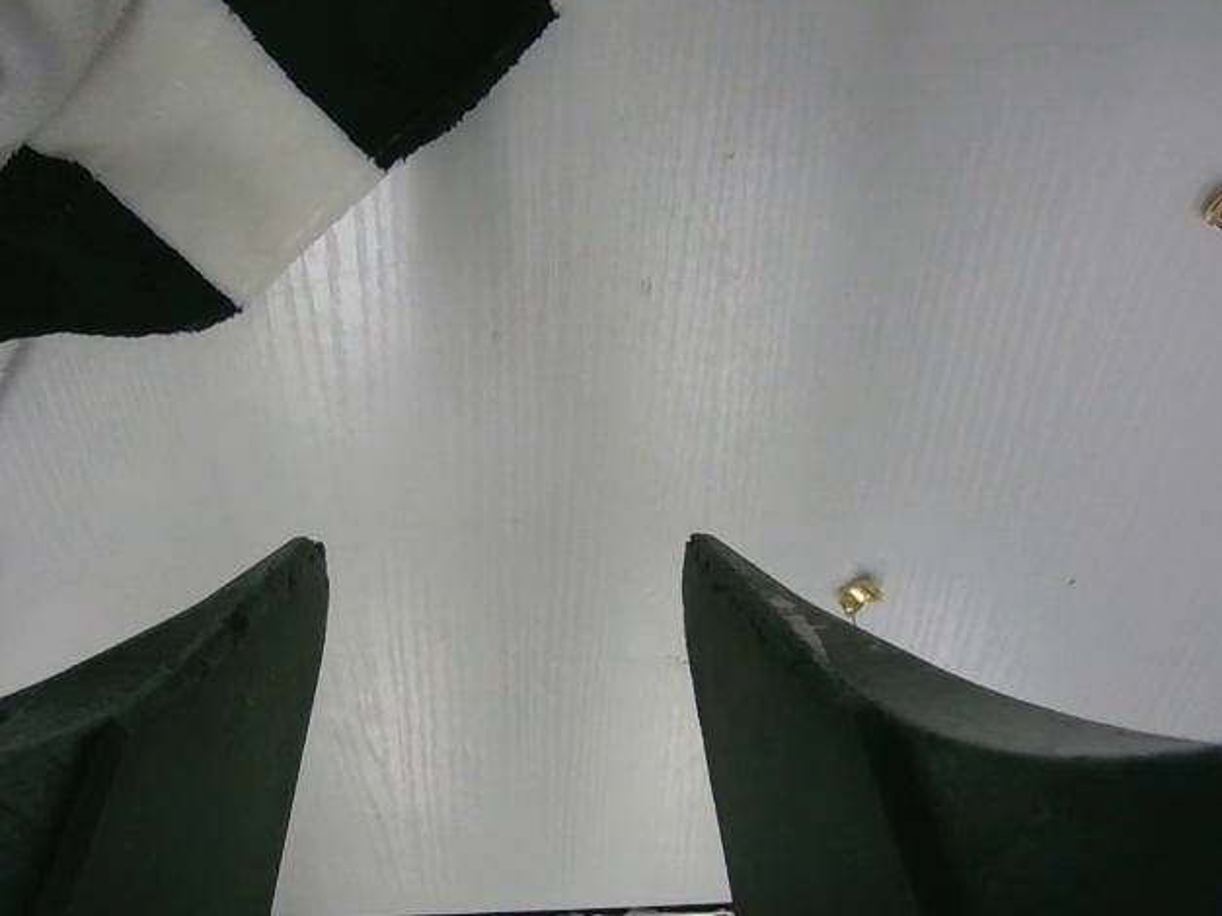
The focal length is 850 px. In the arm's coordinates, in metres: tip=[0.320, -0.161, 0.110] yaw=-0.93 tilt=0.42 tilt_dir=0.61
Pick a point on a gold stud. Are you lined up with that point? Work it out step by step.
Gold stud: at (862, 593)
Where the gripper would land: (499, 357)
Offset right in the picture ~ 0.120 m
Offset up in the picture ~ -0.086 m
Picture right, in the arm's axes = (cos(yaw), sin(yaw)) = (cos(-0.93), sin(-0.93)) = (0.598, -0.802)
Picture up, in the arm's axes = (-sin(yaw), cos(yaw)) = (0.802, 0.598)
Move = offset right * picture right + offset up * picture up = 0.120 * (0.598, -0.802) + (-0.086) * (0.802, 0.598) = (0.003, -0.148) m
Target = tip + move = (0.320, -0.161) + (0.003, -0.148) = (0.323, -0.309) m
Length of the move = sqrt(0.003**2 + (-0.148)**2) = 0.148 m
Lined up (within 0.02 m)? 0.148 >= 0.02, so no
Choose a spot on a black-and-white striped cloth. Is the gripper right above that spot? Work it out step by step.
Black-and-white striped cloth: at (145, 96)
Where the gripper would land: (499, 357)
Offset right in the picture ~ -0.080 m
Offset up in the picture ~ 0.071 m
Picture right, in the arm's axes = (cos(yaw), sin(yaw)) = (cos(-0.93), sin(-0.93)) = (0.598, -0.802)
Picture up, in the arm's axes = (-sin(yaw), cos(yaw)) = (0.802, 0.598)
Move = offset right * picture right + offset up * picture up = -0.080 * (0.598, -0.802) + 0.071 * (0.802, 0.598) = (0.009, 0.107) m
Target = tip + move = (0.320, -0.161) + (0.009, 0.107) = (0.329, -0.054) m
Length of the move = sqrt(0.009**2 + 0.107**2) = 0.107 m
Lined up (within 0.02 m)? 0.107 >= 0.02, so no
